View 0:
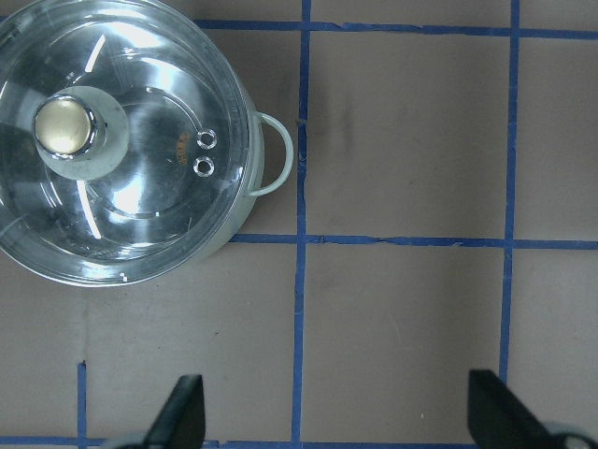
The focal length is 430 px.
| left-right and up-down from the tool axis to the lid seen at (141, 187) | left 16.0 centimeters, up 6.5 centimeters |
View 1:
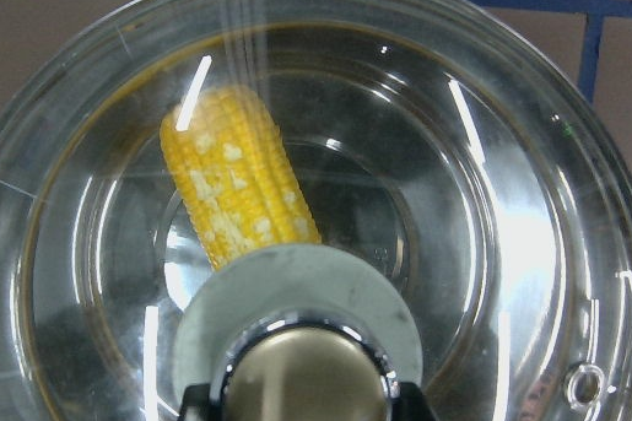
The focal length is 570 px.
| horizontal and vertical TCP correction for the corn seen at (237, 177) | left 2.0 centimeters, up 6.2 centimeters |
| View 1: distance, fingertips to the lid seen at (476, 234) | 13.2 centimeters |
